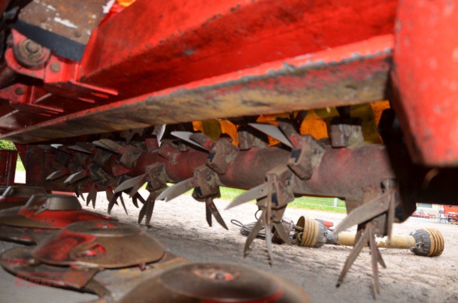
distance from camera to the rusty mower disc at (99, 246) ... 4 feet
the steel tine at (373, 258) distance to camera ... 4 feet
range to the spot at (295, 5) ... 3 feet
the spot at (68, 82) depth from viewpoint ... 5 feet
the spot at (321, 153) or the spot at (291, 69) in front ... the spot at (291, 69)
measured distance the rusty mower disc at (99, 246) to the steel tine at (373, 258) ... 2 feet
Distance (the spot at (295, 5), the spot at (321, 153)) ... 2 feet
